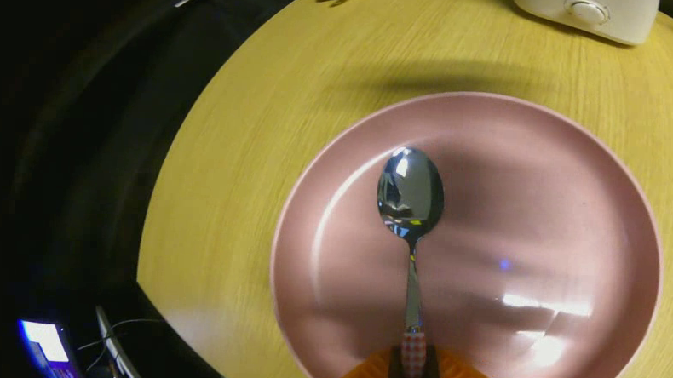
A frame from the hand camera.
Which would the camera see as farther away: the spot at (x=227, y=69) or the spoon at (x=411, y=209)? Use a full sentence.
For the spot at (x=227, y=69) versus the spoon at (x=411, y=209), the deeper object is the spot at (x=227, y=69).
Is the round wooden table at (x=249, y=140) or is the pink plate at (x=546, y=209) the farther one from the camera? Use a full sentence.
Comparing the pink plate at (x=546, y=209) and the round wooden table at (x=249, y=140), the more distant object is the round wooden table.
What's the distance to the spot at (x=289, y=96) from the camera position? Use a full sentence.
Seen from the camera, the spot at (x=289, y=96) lies at a depth of 24.0 cm.
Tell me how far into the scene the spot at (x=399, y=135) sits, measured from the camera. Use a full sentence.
The spot at (x=399, y=135) lies at roughly 15.3 cm from the camera.
